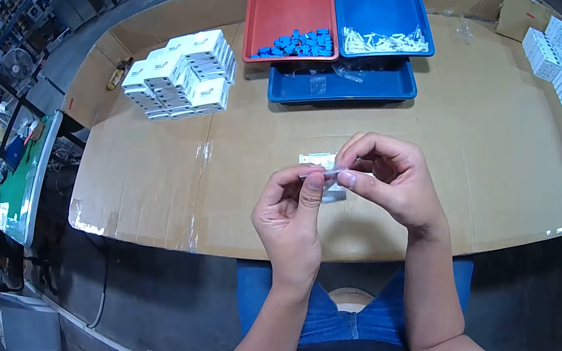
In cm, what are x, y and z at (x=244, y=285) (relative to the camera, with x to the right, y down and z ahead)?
(-9.6, 27.6, 60.5)

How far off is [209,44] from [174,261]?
1.128 m

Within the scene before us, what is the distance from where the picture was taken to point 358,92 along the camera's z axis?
58.2 cm

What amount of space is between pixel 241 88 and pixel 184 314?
1.195m

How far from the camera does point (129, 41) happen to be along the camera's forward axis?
2.788ft

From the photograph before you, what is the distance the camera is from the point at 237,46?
74.7cm

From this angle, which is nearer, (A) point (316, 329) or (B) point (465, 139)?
(A) point (316, 329)

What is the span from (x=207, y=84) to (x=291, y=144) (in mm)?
296

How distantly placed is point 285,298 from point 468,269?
46.0 centimetres

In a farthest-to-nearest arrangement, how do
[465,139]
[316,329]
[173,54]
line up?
[173,54], [465,139], [316,329]

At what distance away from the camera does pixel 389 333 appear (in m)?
0.390

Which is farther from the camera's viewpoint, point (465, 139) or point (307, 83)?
point (307, 83)

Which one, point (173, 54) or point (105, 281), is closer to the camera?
point (173, 54)

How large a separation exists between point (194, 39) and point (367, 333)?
2.588 feet

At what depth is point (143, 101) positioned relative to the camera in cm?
63.8

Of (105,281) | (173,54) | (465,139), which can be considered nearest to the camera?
(465,139)

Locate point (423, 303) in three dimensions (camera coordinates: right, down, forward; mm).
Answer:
(193, 179, 286)

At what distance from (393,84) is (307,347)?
2.015ft

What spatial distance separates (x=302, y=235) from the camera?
25.0cm

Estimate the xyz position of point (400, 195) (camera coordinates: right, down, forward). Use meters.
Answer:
(0.112, 0.019, 0.225)

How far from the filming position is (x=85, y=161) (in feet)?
2.404

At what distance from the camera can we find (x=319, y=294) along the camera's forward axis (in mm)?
519

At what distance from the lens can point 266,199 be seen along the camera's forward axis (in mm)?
263
